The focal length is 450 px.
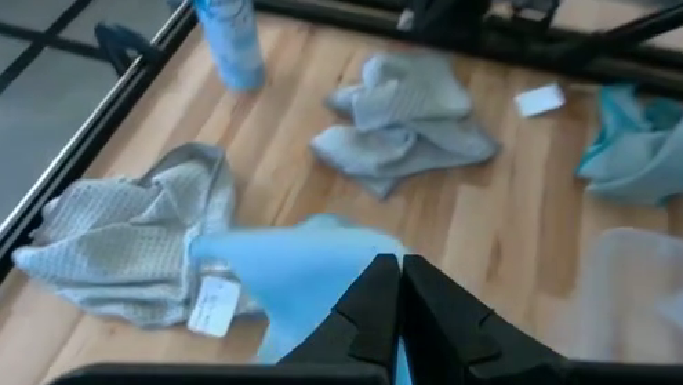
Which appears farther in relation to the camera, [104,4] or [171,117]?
[104,4]

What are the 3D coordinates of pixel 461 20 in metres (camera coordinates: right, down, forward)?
(0.105, -0.150, 0.385)

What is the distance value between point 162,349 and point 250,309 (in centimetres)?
8.9

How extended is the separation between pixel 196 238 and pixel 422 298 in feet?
1.302

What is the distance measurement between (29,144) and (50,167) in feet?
4.663

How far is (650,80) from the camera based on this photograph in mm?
550

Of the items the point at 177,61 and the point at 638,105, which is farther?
the point at 177,61

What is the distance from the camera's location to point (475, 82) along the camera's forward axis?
0.575 metres

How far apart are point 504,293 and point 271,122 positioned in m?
0.329

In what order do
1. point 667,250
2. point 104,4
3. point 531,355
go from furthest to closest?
point 104,4 → point 667,250 → point 531,355

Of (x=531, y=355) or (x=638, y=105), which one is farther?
(x=638, y=105)

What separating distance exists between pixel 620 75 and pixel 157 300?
0.599 m

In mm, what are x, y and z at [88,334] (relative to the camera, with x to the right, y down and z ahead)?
(-235, 132, 422)

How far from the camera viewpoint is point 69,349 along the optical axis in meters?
0.415

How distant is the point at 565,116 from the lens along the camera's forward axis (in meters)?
0.540

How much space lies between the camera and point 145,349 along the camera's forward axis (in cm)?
41.2

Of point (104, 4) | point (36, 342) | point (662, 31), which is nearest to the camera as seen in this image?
point (36, 342)

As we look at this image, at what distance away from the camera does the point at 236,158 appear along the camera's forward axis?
0.524 meters

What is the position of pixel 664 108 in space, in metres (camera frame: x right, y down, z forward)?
(0.392, -0.103, 0.522)

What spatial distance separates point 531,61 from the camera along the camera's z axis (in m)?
0.577

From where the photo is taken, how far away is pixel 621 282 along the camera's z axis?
32.0cm

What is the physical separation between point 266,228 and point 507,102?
334mm

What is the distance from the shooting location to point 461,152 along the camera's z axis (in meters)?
0.495
